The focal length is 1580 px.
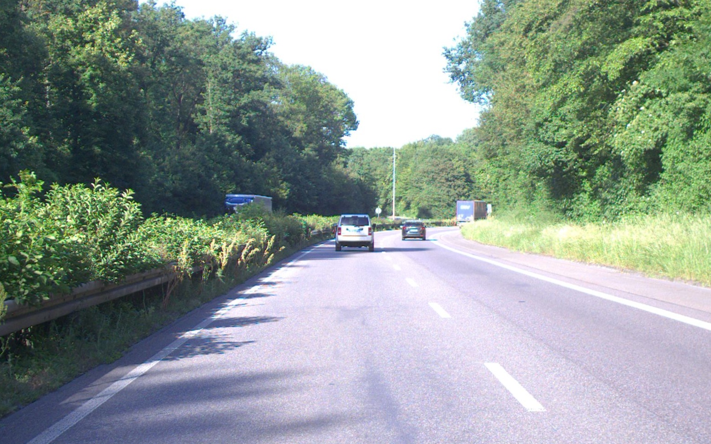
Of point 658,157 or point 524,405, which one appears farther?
point 658,157

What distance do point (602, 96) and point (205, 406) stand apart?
2167 inches

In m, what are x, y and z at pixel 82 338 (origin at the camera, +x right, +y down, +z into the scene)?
(-2.86, 1.22, 16.59)

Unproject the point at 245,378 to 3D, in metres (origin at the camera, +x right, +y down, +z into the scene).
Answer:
(-1.04, 1.48, 15.06)

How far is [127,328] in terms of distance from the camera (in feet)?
62.1

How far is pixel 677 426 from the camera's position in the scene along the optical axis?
11.7 m

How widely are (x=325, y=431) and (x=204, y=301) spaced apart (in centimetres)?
1611

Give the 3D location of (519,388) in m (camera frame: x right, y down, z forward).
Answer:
(1.48, 1.49, 14.23)

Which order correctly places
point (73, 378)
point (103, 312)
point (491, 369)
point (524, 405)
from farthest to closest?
point (103, 312) → point (491, 369) → point (73, 378) → point (524, 405)

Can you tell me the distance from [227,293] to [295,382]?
1606 cm

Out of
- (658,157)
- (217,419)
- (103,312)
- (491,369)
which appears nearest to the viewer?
(217,419)

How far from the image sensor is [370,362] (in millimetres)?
16751

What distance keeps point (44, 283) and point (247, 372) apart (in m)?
2.20

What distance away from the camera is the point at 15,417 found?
12117 millimetres

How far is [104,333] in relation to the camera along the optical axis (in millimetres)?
18568

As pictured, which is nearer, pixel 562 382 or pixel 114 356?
pixel 562 382

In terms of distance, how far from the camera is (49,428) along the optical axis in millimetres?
11332

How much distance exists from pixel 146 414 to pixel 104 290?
656 centimetres

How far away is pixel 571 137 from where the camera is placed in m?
75.4

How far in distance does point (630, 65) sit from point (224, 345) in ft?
145

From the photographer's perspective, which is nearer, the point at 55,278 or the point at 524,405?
the point at 524,405

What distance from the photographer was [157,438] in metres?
10.9

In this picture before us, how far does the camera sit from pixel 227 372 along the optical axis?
1564 cm
